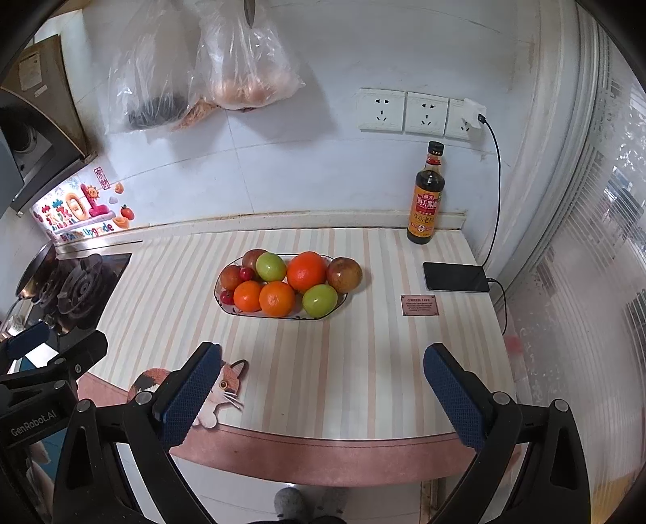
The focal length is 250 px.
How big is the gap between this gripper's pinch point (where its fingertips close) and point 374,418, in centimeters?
30.3

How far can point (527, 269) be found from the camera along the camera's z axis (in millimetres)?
439

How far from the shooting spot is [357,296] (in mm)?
497

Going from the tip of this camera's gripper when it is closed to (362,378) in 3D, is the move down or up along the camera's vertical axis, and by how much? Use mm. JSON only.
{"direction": "down", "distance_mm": 139}

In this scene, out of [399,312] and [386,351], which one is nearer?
[386,351]

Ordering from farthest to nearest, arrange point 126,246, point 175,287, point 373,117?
point 126,246, point 175,287, point 373,117

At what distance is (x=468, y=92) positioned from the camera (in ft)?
1.083

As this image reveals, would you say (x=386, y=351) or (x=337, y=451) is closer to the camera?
(x=337, y=451)

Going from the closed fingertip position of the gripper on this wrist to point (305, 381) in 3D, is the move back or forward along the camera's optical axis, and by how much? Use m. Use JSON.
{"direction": "forward", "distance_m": 0.265}

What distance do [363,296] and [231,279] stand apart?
266 mm

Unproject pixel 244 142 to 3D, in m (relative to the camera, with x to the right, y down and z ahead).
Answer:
(-0.164, -0.285, 0.466)

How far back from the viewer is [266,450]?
12.57 inches

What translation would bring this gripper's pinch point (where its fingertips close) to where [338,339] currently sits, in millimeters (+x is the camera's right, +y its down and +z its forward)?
(30, 83, 312)

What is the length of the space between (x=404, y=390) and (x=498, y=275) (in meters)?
0.403

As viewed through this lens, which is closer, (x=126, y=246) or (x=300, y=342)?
(x=300, y=342)

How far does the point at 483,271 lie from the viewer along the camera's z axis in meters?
0.499

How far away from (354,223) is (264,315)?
32.2 centimetres

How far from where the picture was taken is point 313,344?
438 millimetres

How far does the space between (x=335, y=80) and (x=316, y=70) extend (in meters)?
0.041

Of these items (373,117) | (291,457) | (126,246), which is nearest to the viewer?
(291,457)

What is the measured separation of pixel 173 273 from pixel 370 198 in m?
0.538

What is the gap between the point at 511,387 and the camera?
1.097 ft

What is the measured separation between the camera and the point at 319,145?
474mm

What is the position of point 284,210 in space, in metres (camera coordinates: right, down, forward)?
(-0.093, -0.162, 0.618)

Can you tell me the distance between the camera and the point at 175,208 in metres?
0.612

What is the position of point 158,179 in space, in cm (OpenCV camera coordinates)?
(-43.3, -25.3, 52.8)

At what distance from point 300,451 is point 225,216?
0.584 metres
